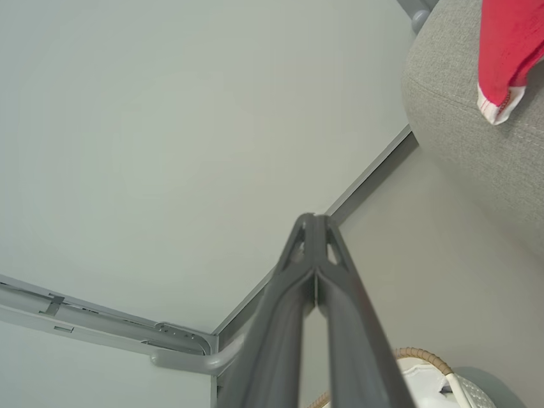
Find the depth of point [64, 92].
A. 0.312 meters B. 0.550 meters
B.
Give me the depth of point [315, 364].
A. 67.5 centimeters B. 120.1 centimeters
A.
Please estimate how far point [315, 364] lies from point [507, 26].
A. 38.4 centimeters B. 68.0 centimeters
B.
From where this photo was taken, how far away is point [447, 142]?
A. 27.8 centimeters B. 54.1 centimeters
A.
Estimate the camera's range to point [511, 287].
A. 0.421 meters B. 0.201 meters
A.
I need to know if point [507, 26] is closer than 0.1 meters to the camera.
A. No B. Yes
A.
